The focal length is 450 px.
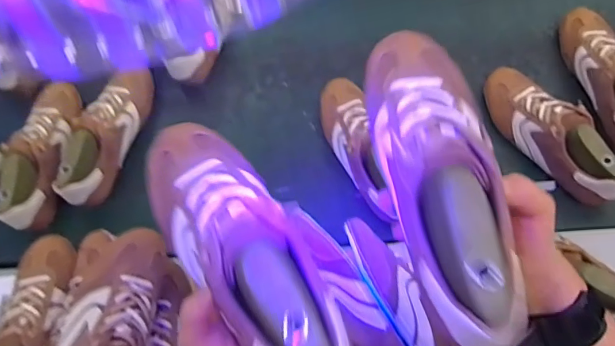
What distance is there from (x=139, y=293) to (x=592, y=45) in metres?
0.765

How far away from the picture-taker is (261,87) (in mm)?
817

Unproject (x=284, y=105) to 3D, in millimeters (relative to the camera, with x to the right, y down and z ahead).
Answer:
(-39, -121, 799)

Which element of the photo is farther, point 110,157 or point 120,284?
point 110,157

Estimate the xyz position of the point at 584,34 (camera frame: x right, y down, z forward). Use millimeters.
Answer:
(460, -230, 707)

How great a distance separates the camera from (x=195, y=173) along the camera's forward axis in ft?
1.239

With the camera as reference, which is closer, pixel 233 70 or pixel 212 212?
pixel 212 212

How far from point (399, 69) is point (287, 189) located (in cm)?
40.8

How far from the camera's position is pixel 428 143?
0.298m

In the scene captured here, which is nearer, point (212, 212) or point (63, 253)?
point (212, 212)

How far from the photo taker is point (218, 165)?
38.1cm

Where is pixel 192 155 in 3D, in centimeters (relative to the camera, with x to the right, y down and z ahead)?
(-9.8, -1.5, 39.4)

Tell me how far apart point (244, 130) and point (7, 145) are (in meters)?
0.363

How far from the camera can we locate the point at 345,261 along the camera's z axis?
544 millimetres

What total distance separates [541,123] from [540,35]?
232mm

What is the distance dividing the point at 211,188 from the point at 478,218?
8.09 inches

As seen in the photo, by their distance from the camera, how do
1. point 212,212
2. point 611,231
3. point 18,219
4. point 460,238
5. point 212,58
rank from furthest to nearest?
point 212,58, point 18,219, point 611,231, point 212,212, point 460,238

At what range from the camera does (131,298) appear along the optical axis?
0.546 metres

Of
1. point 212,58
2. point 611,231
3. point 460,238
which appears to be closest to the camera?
point 460,238

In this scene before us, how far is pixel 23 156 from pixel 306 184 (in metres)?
0.441

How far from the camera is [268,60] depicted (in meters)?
0.837

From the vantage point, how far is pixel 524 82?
0.703m

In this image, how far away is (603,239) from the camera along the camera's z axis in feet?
1.993
